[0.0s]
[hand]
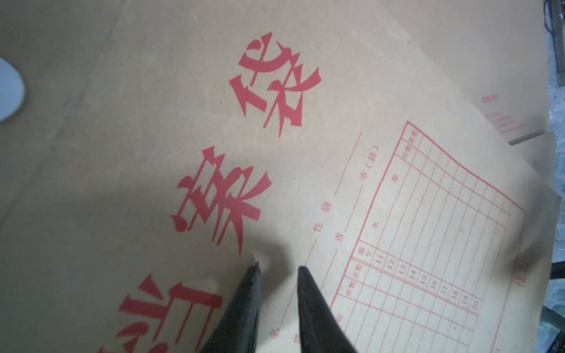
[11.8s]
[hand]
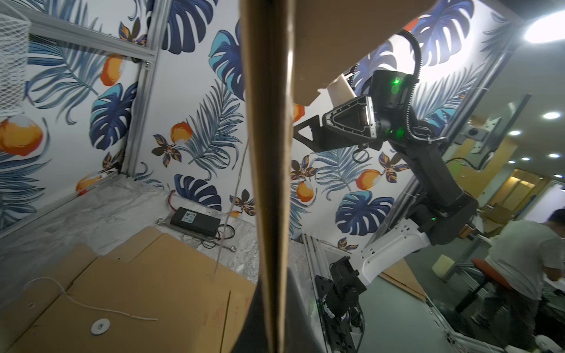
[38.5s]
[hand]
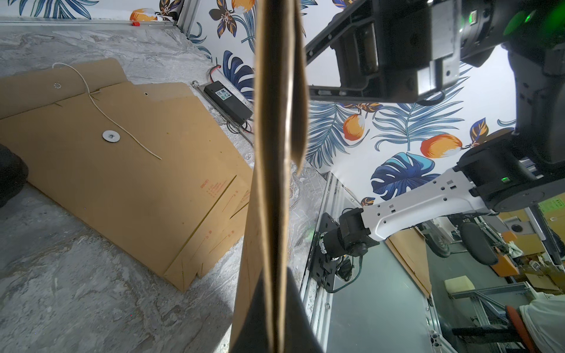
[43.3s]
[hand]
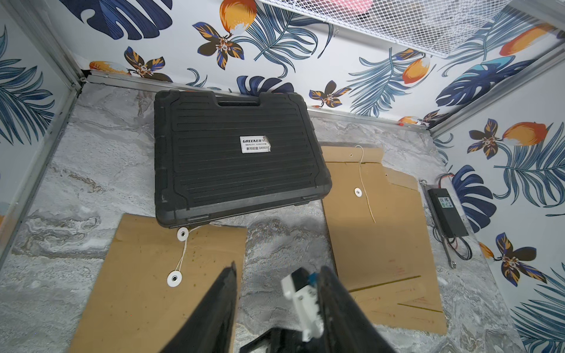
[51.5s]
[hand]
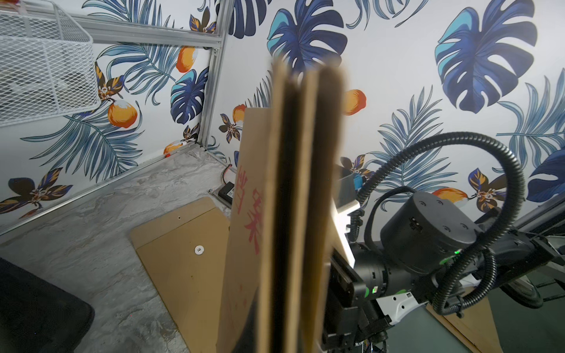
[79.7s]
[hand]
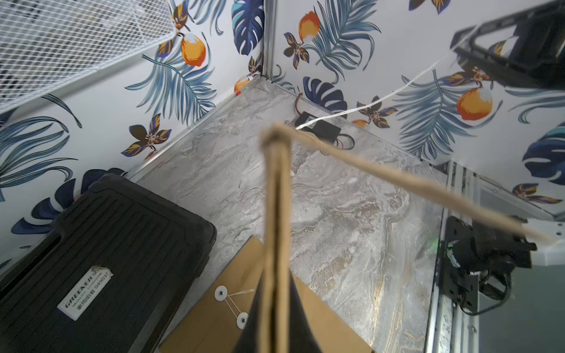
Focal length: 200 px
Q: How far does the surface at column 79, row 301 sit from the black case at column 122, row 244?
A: Straight line: 0.085 m.
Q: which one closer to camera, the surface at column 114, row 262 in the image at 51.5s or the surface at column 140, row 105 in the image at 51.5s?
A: The surface at column 114, row 262 in the image at 51.5s.
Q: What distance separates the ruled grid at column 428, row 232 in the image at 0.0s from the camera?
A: Maybe 0.129 m.
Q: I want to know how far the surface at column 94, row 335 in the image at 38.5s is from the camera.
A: I'd estimate 0.231 m.
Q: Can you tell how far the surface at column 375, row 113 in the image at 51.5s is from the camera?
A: That's 0.577 m.
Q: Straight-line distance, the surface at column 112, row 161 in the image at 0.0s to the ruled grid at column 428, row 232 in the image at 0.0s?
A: 0.173 m or so.
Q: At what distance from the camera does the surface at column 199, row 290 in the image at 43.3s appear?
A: It's 0.365 m away.
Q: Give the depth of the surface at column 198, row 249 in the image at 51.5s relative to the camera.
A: Approximately 0.536 m.
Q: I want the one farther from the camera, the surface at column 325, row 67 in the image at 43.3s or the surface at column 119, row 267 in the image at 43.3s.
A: The surface at column 325, row 67 in the image at 43.3s is the more distant one.
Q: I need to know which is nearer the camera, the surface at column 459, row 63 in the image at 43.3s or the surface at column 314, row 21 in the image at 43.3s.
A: The surface at column 314, row 21 in the image at 43.3s is closer to the camera.
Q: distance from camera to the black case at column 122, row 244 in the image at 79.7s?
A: Close to 0.348 m.
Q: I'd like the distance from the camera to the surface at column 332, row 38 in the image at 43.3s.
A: Looks like 0.454 m.
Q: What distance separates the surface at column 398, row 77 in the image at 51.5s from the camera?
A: Somewhere near 0.521 m.
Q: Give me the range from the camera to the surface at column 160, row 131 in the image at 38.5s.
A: 0.413 m or so.
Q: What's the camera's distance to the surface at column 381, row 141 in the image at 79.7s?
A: About 0.663 m from the camera.
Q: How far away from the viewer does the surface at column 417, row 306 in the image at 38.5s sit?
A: Estimated at 0.677 m.
